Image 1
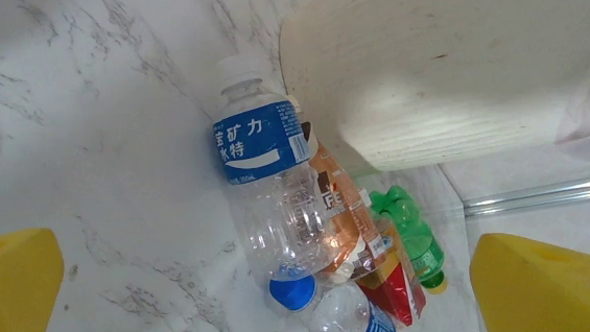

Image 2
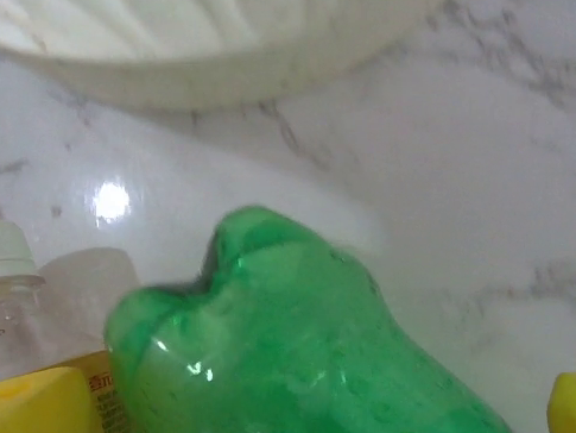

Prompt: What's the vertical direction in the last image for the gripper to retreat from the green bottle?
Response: down

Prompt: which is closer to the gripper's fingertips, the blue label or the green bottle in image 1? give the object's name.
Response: blue label

